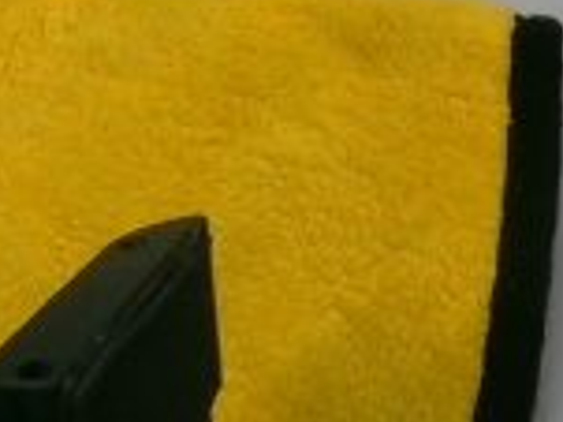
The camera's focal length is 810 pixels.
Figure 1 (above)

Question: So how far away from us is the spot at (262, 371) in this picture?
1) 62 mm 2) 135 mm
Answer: 2) 135 mm

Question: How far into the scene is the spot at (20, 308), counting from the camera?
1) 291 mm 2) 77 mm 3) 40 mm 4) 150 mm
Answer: 4) 150 mm

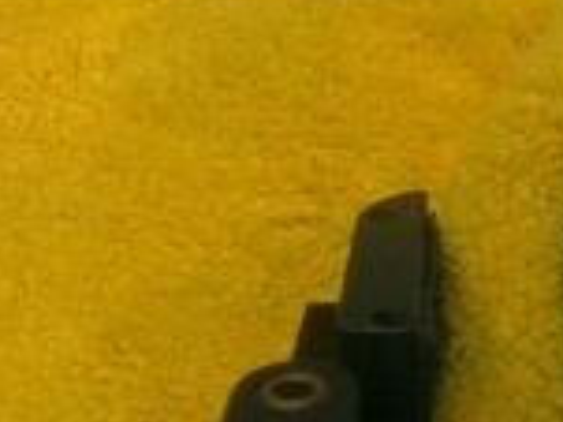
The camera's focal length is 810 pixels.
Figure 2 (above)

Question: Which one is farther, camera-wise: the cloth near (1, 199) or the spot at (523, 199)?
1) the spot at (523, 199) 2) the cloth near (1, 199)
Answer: 2) the cloth near (1, 199)

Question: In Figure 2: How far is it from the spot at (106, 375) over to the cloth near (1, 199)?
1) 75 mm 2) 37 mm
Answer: 2) 37 mm

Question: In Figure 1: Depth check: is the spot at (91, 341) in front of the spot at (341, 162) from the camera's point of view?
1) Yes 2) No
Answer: 1) Yes

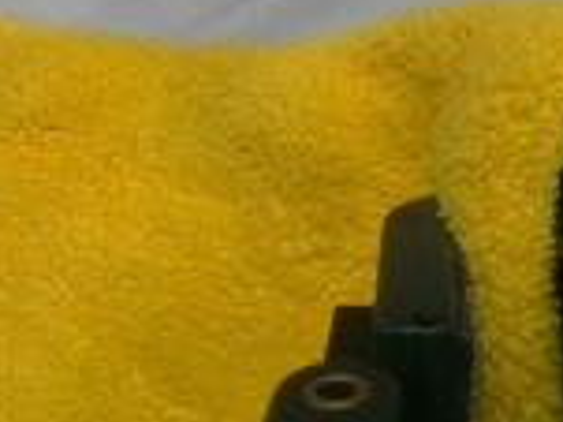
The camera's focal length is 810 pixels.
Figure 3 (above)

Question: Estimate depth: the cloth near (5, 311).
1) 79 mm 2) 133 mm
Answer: 2) 133 mm

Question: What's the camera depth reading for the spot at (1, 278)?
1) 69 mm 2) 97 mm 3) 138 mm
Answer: 3) 138 mm

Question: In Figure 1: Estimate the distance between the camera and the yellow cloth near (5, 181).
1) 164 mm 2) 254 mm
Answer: 1) 164 mm

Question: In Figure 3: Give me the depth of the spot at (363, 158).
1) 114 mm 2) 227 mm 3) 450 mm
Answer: 1) 114 mm

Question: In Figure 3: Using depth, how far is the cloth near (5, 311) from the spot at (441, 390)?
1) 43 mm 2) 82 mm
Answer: 2) 82 mm

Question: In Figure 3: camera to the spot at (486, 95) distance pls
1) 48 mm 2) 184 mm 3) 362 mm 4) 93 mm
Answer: 4) 93 mm

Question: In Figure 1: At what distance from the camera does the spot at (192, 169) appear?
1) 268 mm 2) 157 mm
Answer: 2) 157 mm

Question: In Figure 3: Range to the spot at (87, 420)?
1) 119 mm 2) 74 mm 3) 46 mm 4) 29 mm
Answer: 1) 119 mm

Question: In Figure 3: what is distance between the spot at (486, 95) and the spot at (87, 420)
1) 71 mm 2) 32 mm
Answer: 1) 71 mm

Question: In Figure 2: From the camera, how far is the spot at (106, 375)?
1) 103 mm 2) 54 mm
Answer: 1) 103 mm

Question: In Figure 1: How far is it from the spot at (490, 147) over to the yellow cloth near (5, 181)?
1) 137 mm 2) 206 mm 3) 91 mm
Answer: 3) 91 mm

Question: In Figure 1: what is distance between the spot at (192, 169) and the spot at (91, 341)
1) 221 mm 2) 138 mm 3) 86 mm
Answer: 3) 86 mm

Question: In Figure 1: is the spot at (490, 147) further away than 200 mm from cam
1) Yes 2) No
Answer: 2) No

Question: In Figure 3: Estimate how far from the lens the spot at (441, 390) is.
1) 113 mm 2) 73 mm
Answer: 2) 73 mm

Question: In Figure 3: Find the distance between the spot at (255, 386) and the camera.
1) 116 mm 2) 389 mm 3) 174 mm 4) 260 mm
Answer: 1) 116 mm

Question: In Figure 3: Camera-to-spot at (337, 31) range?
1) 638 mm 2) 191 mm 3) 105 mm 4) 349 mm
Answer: 2) 191 mm

